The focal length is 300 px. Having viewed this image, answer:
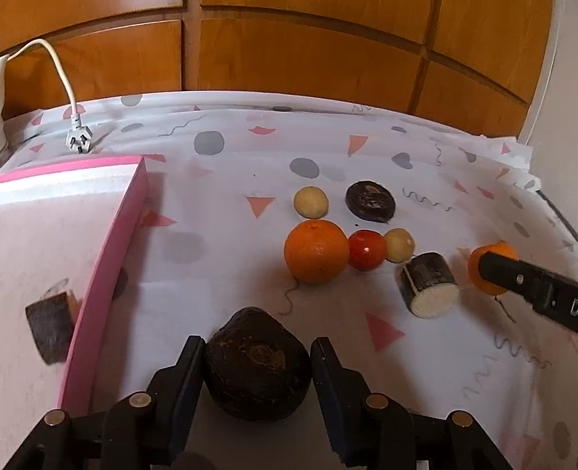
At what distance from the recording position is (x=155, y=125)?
1.073 ft

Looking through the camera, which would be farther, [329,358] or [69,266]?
[69,266]

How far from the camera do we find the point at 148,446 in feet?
0.176

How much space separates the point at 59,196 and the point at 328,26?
417mm

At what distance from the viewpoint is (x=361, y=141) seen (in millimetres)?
322

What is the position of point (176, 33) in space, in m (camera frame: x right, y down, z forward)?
(-0.145, -0.288, 0.321)

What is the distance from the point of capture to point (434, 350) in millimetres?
154

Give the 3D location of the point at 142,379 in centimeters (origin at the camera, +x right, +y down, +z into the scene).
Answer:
(-6.5, 6.4, 10.9)

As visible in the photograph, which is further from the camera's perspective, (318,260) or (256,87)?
(256,87)

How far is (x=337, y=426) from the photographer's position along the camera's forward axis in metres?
0.070

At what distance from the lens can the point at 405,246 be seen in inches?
7.77

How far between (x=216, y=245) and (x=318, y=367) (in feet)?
0.372

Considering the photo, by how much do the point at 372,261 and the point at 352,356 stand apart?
0.068 metres

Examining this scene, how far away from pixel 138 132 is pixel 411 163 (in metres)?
0.339

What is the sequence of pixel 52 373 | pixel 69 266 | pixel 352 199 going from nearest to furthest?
1. pixel 52 373
2. pixel 69 266
3. pixel 352 199

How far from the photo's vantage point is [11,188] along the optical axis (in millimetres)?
172

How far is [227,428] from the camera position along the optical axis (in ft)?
0.333

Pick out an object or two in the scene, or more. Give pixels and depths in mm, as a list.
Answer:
- pink tray (106, 243): 130 mm
- dark round root (257, 380): 96 mm
